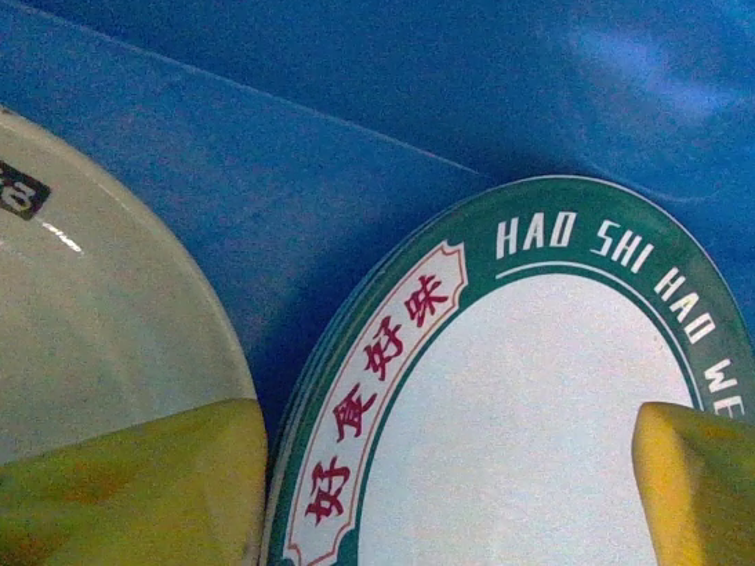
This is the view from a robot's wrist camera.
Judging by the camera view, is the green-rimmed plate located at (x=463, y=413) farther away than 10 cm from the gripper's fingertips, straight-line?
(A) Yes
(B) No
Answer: B
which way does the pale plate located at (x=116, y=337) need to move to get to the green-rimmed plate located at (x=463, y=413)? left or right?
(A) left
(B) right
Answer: B
